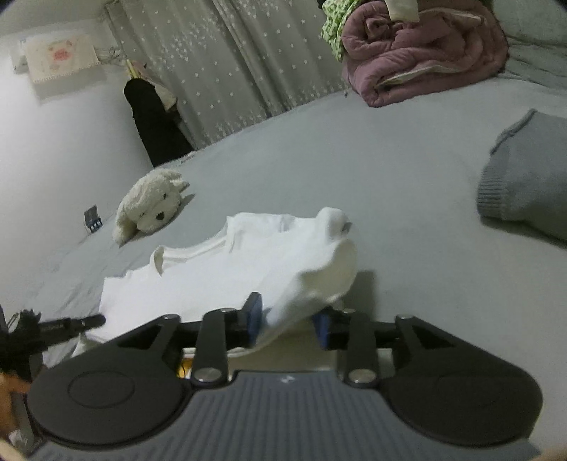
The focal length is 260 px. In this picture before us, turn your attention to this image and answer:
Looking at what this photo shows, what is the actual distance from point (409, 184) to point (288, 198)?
162 millimetres

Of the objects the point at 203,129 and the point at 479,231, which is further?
the point at 203,129

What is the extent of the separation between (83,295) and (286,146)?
1.873 ft

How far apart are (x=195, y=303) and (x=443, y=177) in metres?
0.27

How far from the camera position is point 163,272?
316mm

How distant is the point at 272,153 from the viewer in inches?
23.97

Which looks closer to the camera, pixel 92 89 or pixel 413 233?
pixel 413 233

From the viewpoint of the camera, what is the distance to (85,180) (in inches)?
64.01

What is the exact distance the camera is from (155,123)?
2.17 m

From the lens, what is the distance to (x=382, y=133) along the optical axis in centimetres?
41.9

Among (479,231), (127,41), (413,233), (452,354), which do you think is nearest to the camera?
(452,354)

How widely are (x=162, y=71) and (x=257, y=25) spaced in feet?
3.44

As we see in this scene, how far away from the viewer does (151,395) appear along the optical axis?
0.04 meters

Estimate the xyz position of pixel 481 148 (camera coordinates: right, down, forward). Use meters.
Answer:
(0.239, -0.105, 0.242)

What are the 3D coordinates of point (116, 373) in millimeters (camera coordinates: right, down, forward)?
(-42, 34, 49)

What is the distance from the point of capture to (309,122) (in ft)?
2.50

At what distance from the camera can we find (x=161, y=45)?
6.119 ft

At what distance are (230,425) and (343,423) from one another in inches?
0.87

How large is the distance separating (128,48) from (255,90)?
5.256ft

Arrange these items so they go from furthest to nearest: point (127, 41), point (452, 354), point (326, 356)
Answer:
point (127, 41) > point (326, 356) > point (452, 354)

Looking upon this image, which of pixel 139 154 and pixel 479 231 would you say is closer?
pixel 479 231

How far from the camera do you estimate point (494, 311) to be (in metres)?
0.11

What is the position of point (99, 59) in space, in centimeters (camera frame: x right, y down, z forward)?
(-186.0, -175.5, 169.0)
